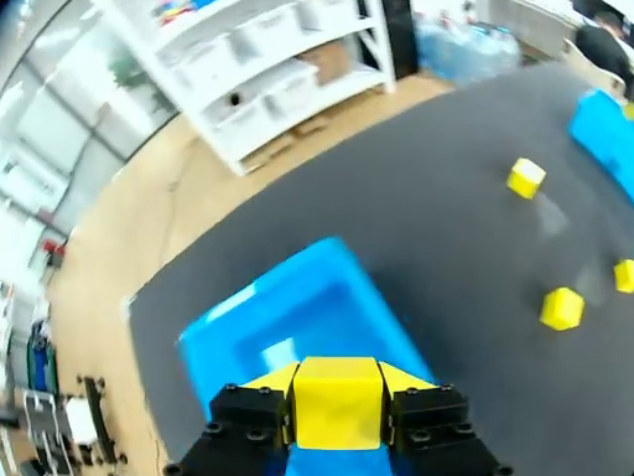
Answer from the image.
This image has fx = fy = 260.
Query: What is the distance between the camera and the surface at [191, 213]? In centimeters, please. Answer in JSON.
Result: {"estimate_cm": 147.7}
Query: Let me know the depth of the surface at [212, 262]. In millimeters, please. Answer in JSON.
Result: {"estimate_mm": 323}
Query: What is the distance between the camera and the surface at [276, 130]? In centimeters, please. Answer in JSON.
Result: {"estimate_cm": 137.2}
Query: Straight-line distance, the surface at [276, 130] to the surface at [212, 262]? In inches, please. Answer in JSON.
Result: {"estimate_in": 48.4}
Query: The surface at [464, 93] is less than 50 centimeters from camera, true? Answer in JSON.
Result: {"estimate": true}
